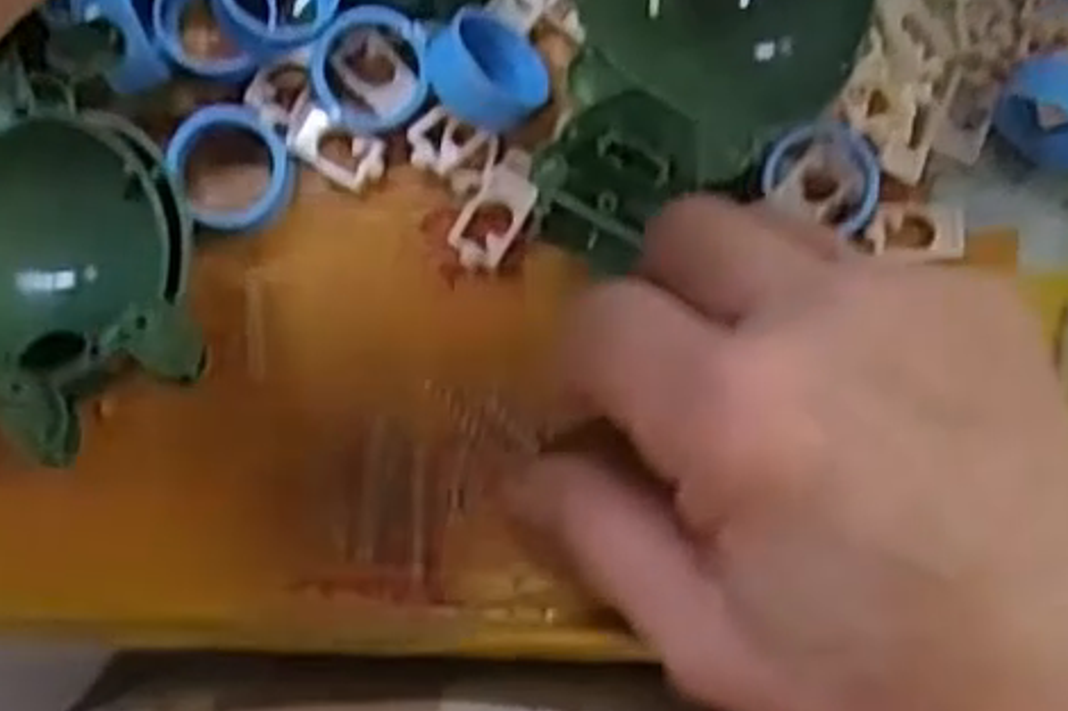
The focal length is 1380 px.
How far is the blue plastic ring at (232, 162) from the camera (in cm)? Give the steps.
Edge pixels: (166, 163), (295, 164)
Actual size ≈ 2.8 cm
Apparent size = √((295 − 166)² + (164 − 163)²) = 129 px
Depth = focal length × actual size / apparent size = 1380 × 2.8 / 129 = 30.0 cm
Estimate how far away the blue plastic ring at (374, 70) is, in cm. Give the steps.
Edge pixels: (367, 6), (367, 135)
Actual size ≈ 2.8 cm
Apparent size = 135 − 6 = 129 px
Depth = focal length × actual size / apparent size = 1380 × 2.8 / 129 = 30.0 cm
